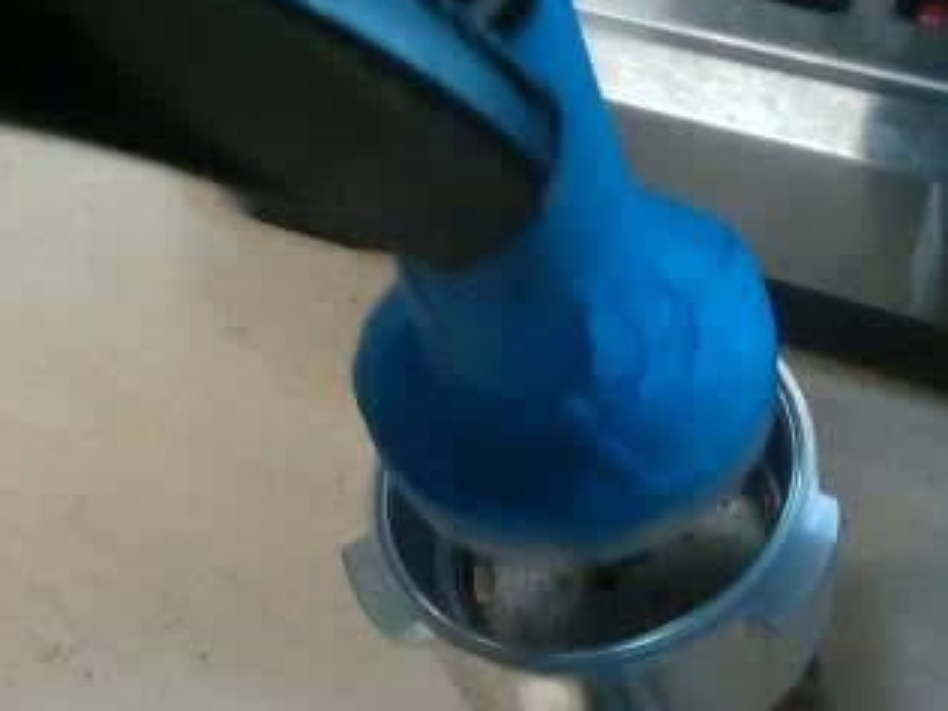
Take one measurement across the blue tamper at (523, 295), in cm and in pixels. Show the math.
Actual size ≈ 4.2 cm
Edges: (359, 400), (673, 200)
Size in pixels = sqrt((673 - 359)^2 + (400 - 200)^2) = 372 px
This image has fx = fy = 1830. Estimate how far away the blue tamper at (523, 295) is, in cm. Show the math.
Distance from the camera = focal length * actual size / size in pixels = 1830 * 4.2 / 372 = 20.7 cm
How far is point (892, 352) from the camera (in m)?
0.330
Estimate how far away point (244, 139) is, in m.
0.157
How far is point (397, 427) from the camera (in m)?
0.207
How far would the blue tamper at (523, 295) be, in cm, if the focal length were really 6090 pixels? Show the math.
Distance from the camera = focal length * actual size / size in pixels = 6090 * 4.2 / 372 = 68.8 cm
